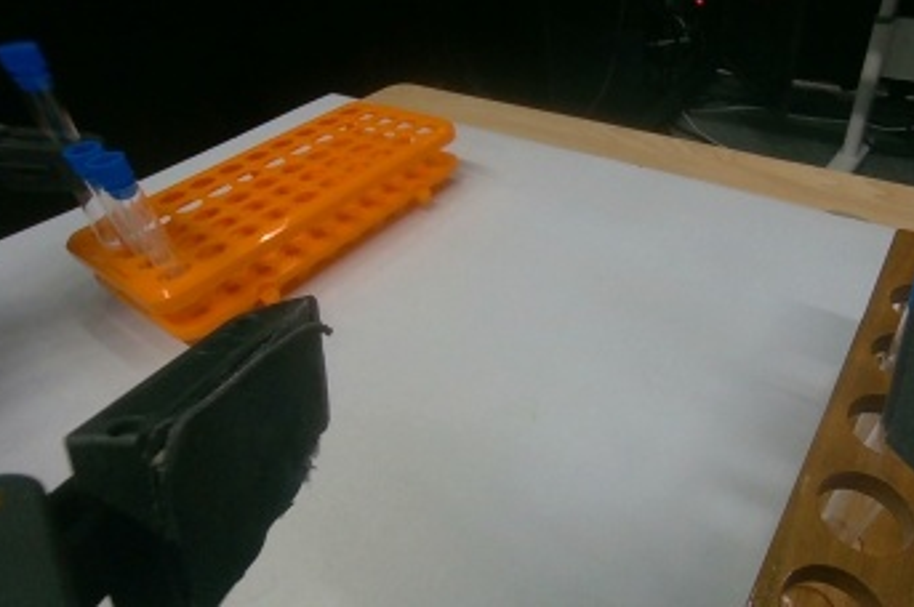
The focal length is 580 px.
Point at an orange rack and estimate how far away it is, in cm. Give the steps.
Pixel: (265, 214)
Opposite edges: (118, 295), (453, 132)
Span in pixels = √((453 − 118)² + (295 − 132)²) = 373 px
Physical span ≈ 24.2 cm
Distance = focal length × physical span ÷ span in pixels = 580 × 24.2 ÷ 373 = 37.6 cm
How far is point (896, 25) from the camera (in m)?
1.404
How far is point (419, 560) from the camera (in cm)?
23.3
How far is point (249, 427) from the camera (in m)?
0.068
